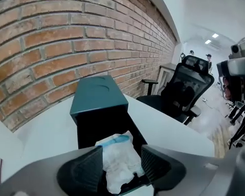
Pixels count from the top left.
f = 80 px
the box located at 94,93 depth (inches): 9
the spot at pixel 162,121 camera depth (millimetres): 246
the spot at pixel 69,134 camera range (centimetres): 19
